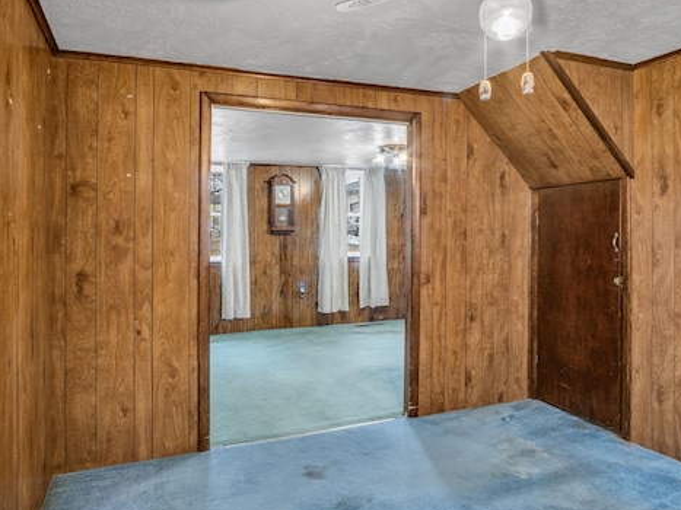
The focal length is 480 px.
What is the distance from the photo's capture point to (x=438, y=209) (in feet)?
10.8

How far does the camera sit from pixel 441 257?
3301mm

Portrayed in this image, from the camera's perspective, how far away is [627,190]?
113 inches

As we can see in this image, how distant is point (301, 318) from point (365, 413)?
332 cm

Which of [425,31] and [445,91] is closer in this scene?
[425,31]

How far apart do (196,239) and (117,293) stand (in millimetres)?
503

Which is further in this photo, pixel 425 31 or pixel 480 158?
pixel 480 158

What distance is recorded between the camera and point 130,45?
2.45m

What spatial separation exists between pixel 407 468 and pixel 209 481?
3.35 feet

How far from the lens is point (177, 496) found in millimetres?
2350

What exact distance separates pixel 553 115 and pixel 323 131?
6.92 feet

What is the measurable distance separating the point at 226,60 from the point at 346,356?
3260mm

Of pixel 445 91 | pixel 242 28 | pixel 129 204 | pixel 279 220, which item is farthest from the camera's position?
pixel 279 220

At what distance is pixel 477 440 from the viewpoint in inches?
115

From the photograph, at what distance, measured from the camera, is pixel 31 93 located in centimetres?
199

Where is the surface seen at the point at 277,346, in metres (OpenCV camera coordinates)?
(-0.71, 1.02, 5.51)

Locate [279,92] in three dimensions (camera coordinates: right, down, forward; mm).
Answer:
(-376, -1003, 2932)

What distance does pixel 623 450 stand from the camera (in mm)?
2762

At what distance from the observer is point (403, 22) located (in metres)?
2.17

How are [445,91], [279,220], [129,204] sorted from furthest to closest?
[279,220] → [445,91] → [129,204]

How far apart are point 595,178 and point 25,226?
10.2 ft

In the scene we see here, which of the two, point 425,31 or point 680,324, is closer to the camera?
point 425,31

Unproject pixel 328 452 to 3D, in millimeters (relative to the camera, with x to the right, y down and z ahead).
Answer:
(-65, 1123, 2799)
